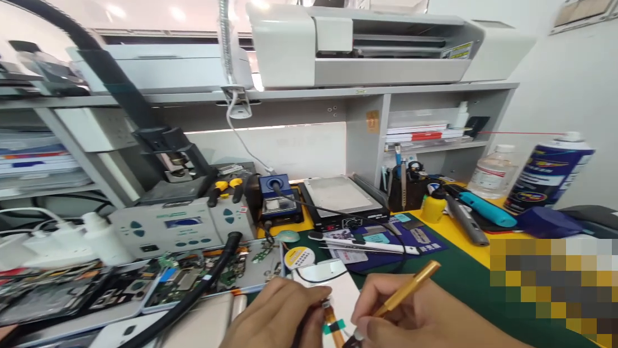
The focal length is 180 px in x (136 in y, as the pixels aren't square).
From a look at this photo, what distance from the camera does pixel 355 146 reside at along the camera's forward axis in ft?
1.675

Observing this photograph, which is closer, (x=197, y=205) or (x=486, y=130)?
(x=197, y=205)

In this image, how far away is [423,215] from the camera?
0.392 metres

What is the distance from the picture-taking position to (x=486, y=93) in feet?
1.384

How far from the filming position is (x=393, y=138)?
378 millimetres

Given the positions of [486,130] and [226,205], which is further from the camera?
[486,130]

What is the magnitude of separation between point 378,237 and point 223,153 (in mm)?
465

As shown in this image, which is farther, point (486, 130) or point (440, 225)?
point (486, 130)

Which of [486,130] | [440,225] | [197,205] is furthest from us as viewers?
[486,130]

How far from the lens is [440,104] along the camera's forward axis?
46.6cm

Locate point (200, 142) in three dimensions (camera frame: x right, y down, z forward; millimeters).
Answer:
(-293, -113, 481)

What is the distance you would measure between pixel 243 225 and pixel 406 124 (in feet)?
1.411

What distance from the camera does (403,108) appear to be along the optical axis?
0.465 metres

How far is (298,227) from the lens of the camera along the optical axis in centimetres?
39.7

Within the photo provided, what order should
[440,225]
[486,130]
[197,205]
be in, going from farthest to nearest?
[486,130], [440,225], [197,205]

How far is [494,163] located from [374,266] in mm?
428

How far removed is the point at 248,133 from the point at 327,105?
24.2 centimetres

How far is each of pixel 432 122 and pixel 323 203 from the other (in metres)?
0.349

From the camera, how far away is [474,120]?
45.0 cm

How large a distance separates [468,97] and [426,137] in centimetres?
24.8

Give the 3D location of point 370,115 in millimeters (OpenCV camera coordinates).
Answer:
(136, -173, 383)

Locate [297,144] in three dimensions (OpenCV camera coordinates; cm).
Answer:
(-3.5, -11.7, 53.2)

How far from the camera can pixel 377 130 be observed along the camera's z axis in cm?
37.4
